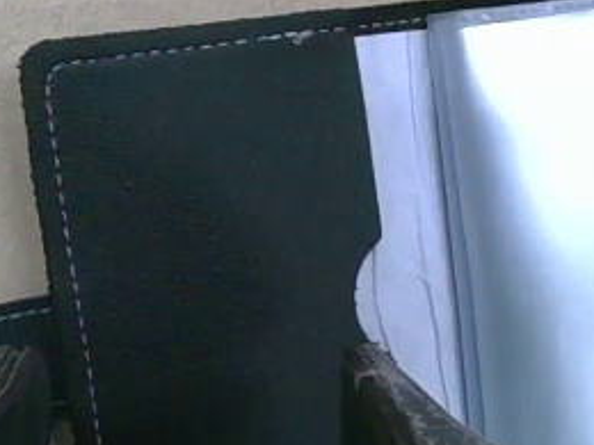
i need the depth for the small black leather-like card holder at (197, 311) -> 16.7 cm.
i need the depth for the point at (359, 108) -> 17.4 cm.
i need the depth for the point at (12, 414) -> 11.9 cm.
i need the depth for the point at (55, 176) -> 15.7 cm.
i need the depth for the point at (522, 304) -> 18.5 cm.
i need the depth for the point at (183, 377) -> 16.7 cm.
